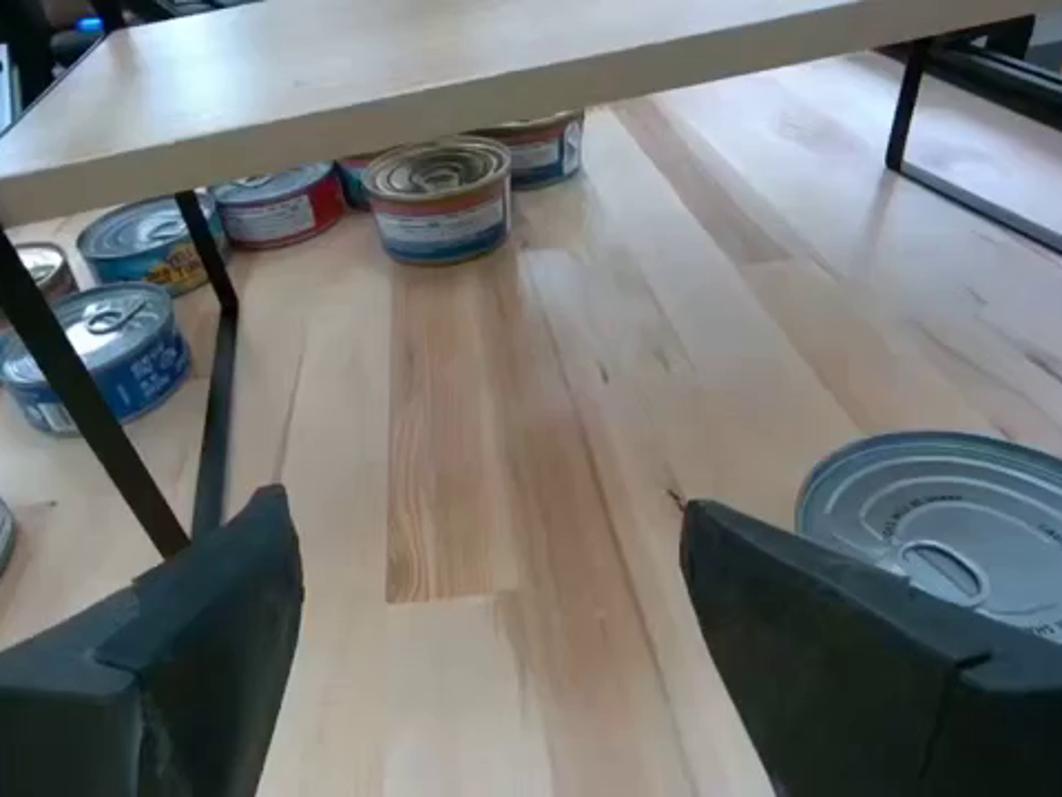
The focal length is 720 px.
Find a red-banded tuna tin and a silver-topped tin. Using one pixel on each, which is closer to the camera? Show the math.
Red-banded tuna tin: at (439, 189), depth ≈ 41.5 cm
Silver-topped tin: at (950, 508), depth ≈ 23.0 cm
Compare the depths: 23.0 < 41.5
Closer to the camera: silver-topped tin
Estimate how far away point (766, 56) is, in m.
0.212
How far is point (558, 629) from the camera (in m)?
0.224
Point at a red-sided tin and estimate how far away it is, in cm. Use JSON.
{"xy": [282, 209], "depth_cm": 47.3}
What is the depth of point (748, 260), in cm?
38.2
